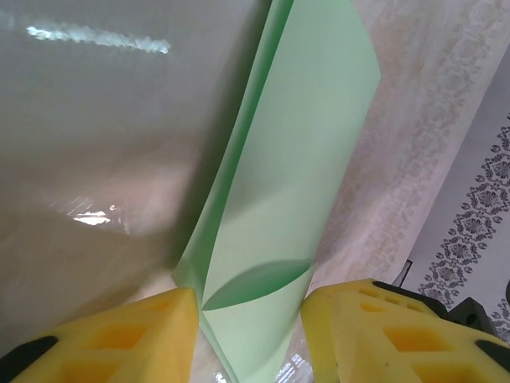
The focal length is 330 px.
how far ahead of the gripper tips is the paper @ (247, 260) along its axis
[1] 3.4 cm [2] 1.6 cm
[2]
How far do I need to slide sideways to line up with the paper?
Left 0.6 cm.
